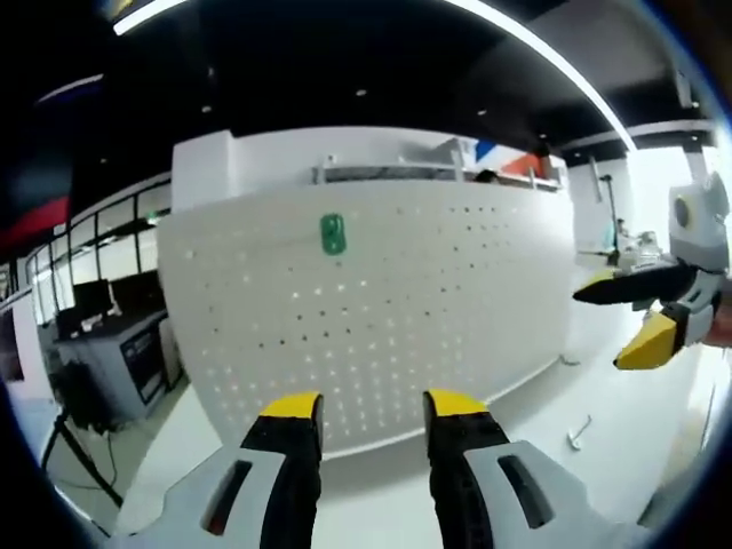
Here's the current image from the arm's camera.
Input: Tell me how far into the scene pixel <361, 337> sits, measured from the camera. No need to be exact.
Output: 11 inches from the camera.
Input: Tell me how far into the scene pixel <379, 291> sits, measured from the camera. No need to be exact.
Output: 11 inches from the camera.
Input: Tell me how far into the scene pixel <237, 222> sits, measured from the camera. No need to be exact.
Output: 9 inches from the camera.
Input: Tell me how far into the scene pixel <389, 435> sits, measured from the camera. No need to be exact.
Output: 12 inches from the camera.
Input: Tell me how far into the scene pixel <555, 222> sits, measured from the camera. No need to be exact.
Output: 14 inches from the camera.
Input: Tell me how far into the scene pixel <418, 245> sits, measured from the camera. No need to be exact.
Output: 11 inches from the camera.
